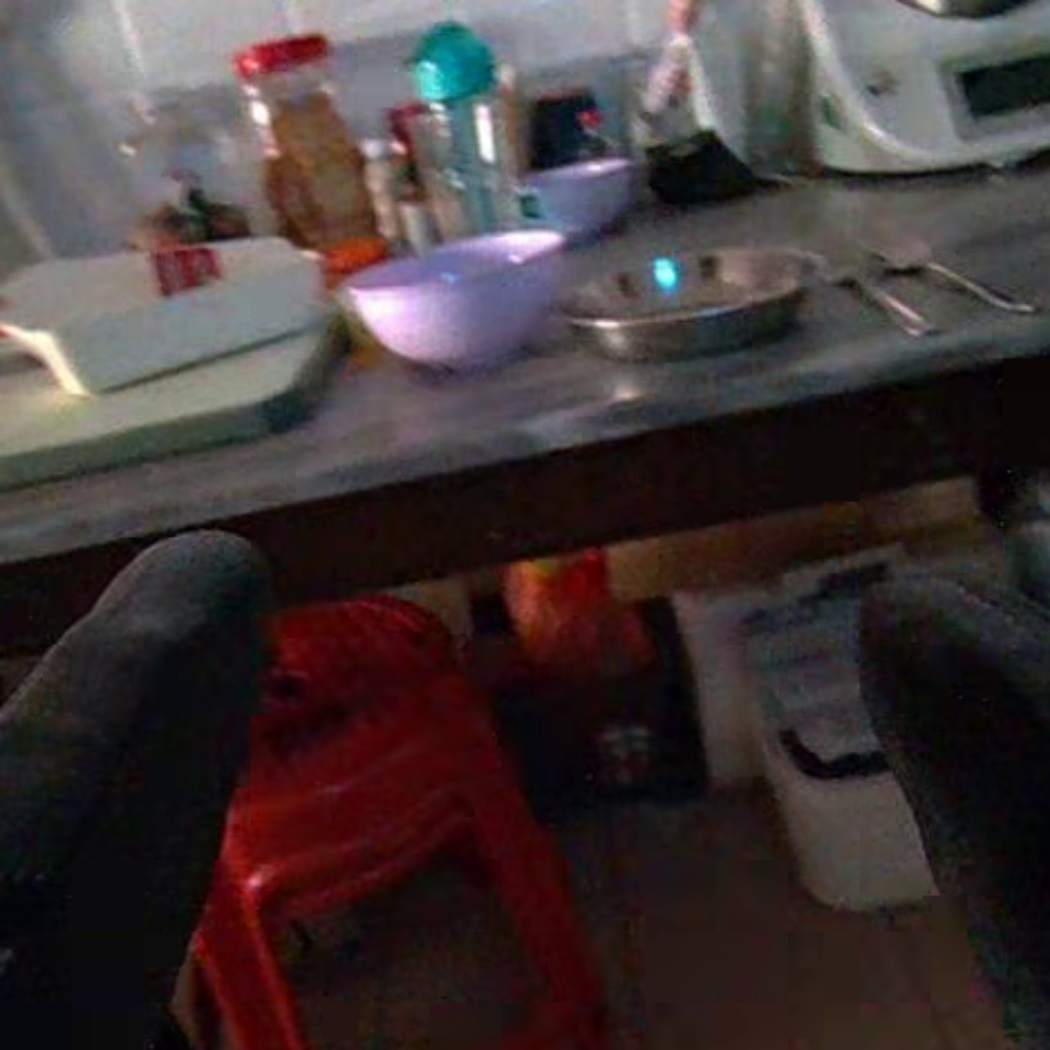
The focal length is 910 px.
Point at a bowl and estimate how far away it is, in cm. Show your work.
Position in the image: (453, 307)
Opposite edges: (366, 324), (561, 285)
Apparent span = sqrt((561 - 366)^2 + (324 - 285)^2) = 199 px
Real span: about 12.3 cm
Depth = focal length * real span / apparent span = 910 * 12.3 / 199 = 56.2 cm
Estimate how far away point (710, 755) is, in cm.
115.7
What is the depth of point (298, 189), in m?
0.96
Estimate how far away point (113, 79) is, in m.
1.01
